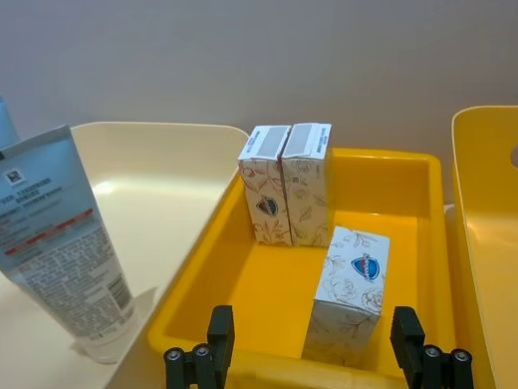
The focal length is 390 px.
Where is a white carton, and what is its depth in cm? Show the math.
Position in the image: (349, 299)
Edge pixels: (317, 291), (381, 305)
Apparent size = √((381 - 317)² + (305 - 291)²) = 66 px
Physical size ≈ 3.4 cm
Depth = focal length · physical size / apparent size = 390 · 3.4 / 66 = 20.1 cm
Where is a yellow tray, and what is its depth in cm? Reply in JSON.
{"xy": [386, 192], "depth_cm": 39.0}
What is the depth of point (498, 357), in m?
0.291
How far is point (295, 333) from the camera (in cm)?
31.3
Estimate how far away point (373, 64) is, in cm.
34.8
